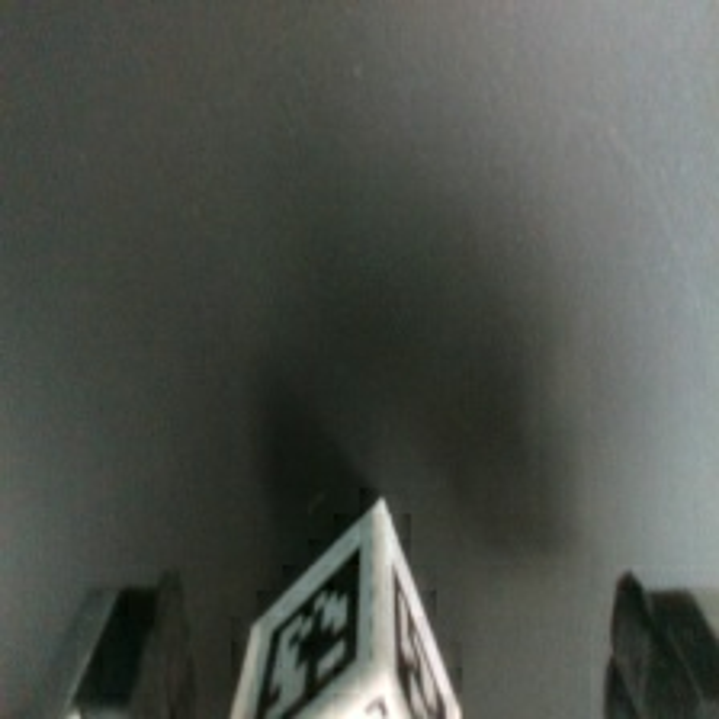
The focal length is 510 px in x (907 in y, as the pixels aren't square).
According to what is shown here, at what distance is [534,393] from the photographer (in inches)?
3.75

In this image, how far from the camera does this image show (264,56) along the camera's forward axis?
0.088 m

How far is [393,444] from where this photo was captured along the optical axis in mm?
97

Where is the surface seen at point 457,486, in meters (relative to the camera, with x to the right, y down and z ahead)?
(0.018, 0.014, 0.098)

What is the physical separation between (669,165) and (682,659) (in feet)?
0.158

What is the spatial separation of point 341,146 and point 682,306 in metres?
0.064

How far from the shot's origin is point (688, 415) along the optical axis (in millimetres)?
95

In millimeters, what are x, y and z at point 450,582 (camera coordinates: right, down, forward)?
(17, 26, 101)

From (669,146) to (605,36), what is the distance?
16 millimetres

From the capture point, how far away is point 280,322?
9.4 centimetres

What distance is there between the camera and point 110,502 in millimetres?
100

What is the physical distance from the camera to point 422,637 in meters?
0.095

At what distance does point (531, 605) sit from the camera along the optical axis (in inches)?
3.98

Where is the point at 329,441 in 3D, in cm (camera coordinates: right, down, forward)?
(-0.7, 0.9, 9.7)

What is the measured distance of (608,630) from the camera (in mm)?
101

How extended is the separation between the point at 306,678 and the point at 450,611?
34 millimetres
